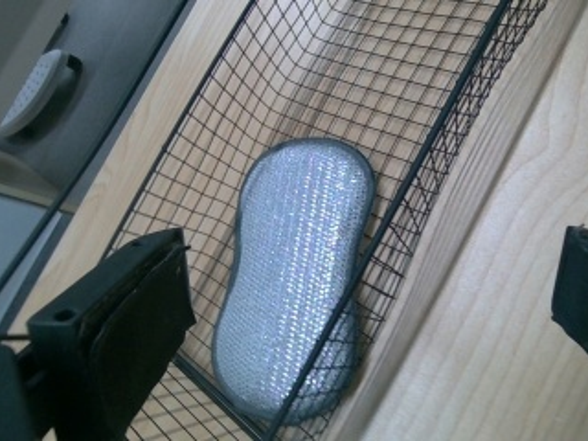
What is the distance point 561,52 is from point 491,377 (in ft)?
0.61

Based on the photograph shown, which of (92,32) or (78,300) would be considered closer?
(78,300)

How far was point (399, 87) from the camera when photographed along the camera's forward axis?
0.866 feet

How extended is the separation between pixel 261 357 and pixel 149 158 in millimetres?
224

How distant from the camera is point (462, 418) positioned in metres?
0.20

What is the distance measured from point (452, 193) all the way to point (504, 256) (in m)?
0.05

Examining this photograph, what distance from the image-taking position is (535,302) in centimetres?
19.3

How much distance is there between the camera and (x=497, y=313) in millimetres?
200

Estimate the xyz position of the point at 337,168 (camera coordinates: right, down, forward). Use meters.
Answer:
(0.027, -0.033, 0.249)

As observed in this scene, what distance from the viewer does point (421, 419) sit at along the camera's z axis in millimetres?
206

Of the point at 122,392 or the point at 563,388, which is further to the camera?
the point at 563,388

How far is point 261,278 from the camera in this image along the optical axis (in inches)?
9.95

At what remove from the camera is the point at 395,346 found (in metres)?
0.22

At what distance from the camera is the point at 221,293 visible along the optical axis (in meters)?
0.29

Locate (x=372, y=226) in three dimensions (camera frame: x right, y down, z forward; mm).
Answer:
(49, 4, 247)

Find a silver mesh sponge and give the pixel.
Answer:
[296,276]

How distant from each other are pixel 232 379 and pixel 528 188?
0.20 metres
